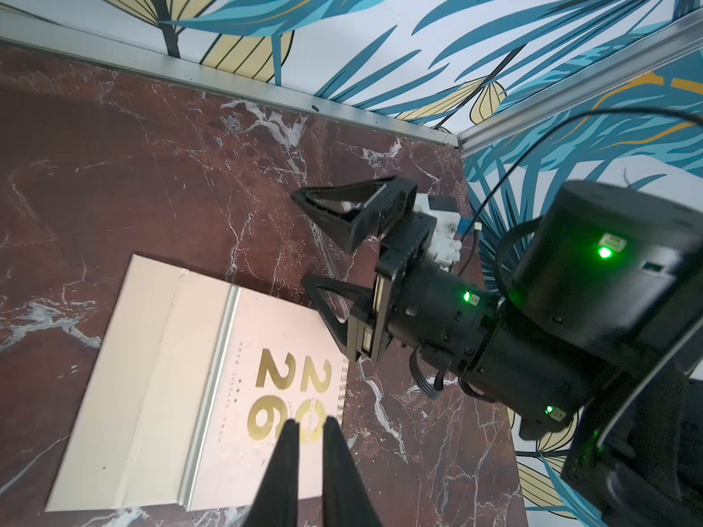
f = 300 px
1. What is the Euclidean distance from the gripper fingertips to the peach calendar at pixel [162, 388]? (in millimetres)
167 mm
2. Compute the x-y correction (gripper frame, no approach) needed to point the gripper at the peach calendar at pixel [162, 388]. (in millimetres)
108 mm to the left, then 87 mm down
